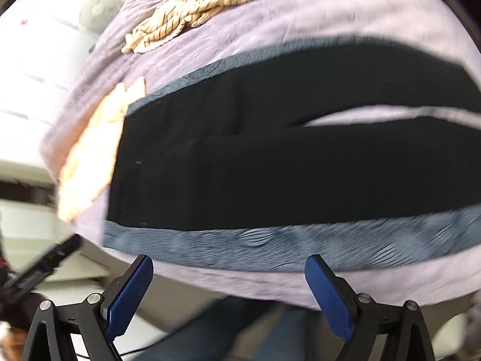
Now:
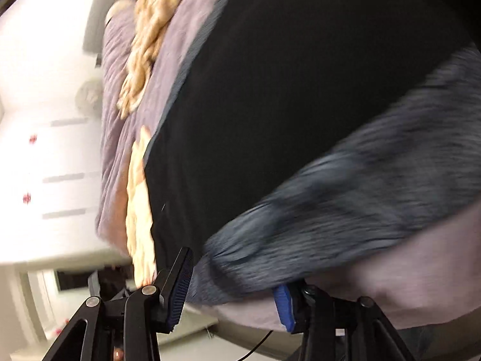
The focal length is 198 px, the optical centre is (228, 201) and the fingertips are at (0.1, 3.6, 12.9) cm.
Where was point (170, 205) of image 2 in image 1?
[147, 163]
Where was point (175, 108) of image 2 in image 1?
[193, 90]
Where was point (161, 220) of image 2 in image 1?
[130, 171]
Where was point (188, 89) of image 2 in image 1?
[211, 86]
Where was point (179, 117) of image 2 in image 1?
[195, 100]
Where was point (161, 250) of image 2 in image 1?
[115, 195]
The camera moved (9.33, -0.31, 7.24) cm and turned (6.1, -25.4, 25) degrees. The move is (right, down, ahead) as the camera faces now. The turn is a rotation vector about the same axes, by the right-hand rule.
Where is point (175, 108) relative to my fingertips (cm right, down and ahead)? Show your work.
Same point in image 1: (193, 90)
Lens distortion: too large to triangulate
Depth by eye ~ 28.5 cm
Right of the camera ~ -8.5 cm
Down from the camera ~ -15.0 cm
Offset = (right, down, depth) - fingertips = (-8.5, -15.0, 28.5) - (0.1, 3.6, 12.9) = (-8.6, -18.6, 15.6) cm
Is that point where the fingertips would close? no
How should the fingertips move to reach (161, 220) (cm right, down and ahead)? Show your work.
Same point in image 1: (130, 171)
Lens distortion: too large to triangulate
Depth by eye ~ 34.4 cm
Right of the camera ~ -12.2 cm
Down from the camera ~ 3.4 cm
Offset = (right, down, depth) - fingertips = (-12.2, 3.4, 34.4) - (0.1, 3.6, 12.9) = (-12.3, -0.2, 21.5) cm
Is that point where the fingertips would close? no
